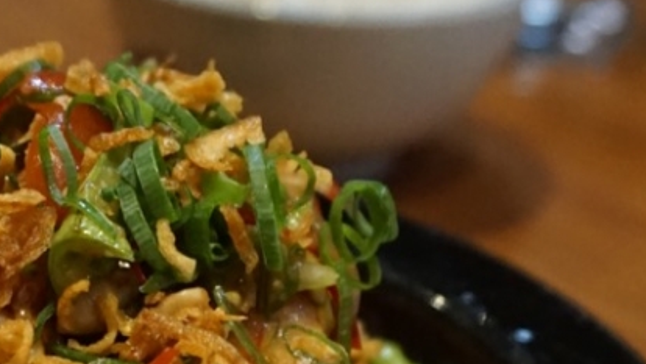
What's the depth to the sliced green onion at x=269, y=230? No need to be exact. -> Estimated at 13 inches.
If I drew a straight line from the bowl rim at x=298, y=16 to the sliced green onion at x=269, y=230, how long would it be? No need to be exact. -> Just about 8 inches.
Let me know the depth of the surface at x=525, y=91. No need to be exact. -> Maybe 27 inches.
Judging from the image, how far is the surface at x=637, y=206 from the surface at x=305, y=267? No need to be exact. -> Approximately 11 inches.
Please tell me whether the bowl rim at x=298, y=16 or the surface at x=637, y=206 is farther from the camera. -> The surface at x=637, y=206 is deeper.
